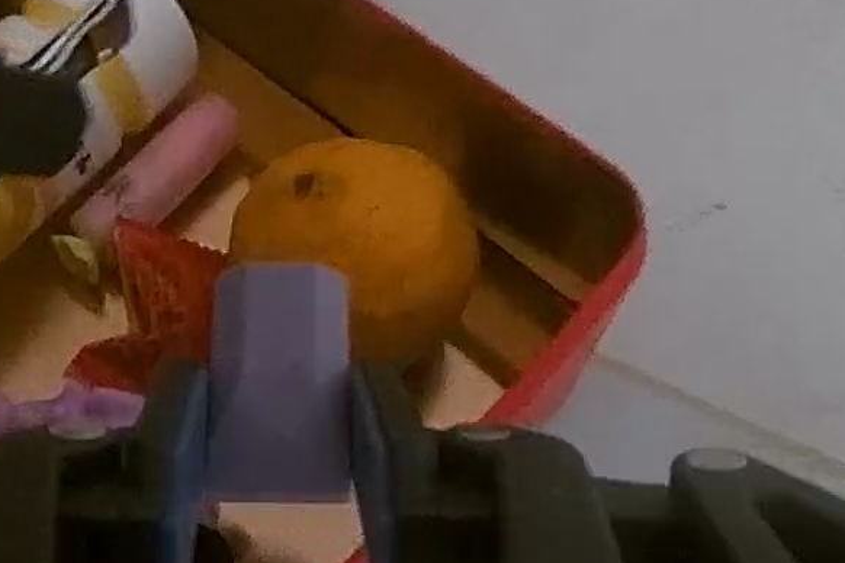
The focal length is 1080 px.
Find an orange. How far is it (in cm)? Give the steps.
Position in the image: (381, 214)
Endpoints: (273, 161), (461, 315)
Size in the image = √((461 − 273)² + (315 − 161)²) = 243 px
Actual size ≈ 5.1 cm
Depth = focal length × actual size ÷ size in the image = 1080 × 5.1 ÷ 243 = 22.7 cm
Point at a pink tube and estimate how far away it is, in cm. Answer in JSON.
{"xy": [196, 141], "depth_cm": 27.3}
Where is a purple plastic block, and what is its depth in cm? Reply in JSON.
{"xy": [276, 370], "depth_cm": 13.6}
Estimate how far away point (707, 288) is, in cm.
27.5
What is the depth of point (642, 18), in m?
0.338
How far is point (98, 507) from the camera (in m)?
0.091
